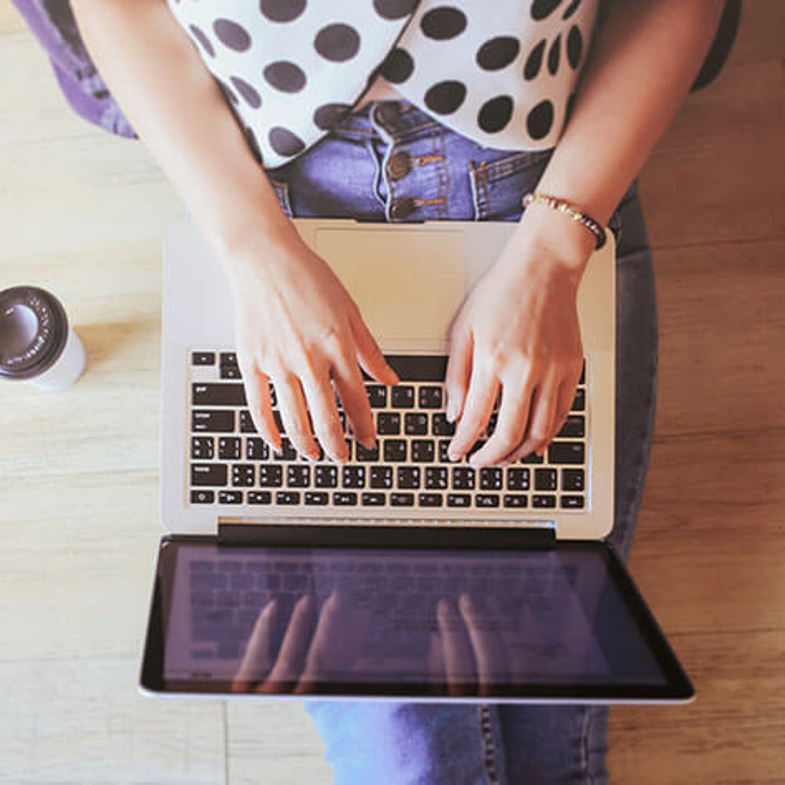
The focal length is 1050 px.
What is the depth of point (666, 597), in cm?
86.3
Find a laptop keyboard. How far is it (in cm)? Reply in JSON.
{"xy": [378, 467], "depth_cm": 70.5}
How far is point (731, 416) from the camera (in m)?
0.87
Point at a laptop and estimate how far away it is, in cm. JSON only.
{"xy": [390, 512], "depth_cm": 70.3}
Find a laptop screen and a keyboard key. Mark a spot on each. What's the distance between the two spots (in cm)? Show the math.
Laptop screen: pixel (401, 625), depth ≈ 66.5 cm
Keyboard key: pixel (217, 394), depth ≈ 69.9 cm
Offset in the image plane ≈ 19.0 cm
Depth offset = 69.9 − 66.5 = 3.4 cm
Total distance = √(offset in the image plane² + depth offset²) = √(19.0² + 3.4²) = 19.3 cm
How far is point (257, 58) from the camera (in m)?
0.64
